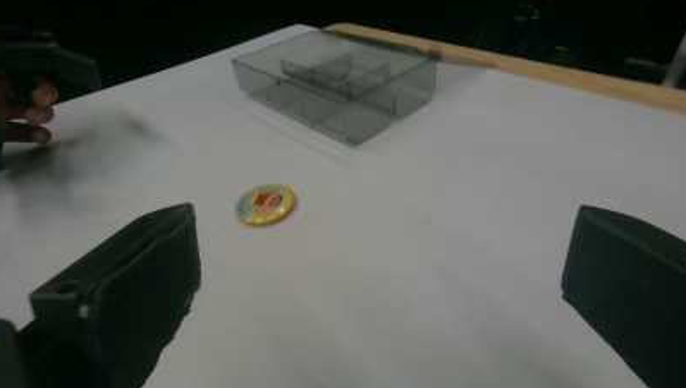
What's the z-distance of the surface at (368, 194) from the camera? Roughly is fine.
Roughly 28 cm.
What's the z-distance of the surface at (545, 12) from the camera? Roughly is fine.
Roughly 164 cm.
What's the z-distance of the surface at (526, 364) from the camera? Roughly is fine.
Roughly 17 cm.
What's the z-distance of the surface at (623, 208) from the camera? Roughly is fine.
Roughly 24 cm.
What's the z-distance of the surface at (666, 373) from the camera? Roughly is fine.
Roughly 7 cm.
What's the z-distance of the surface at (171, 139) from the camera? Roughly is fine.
Roughly 37 cm.
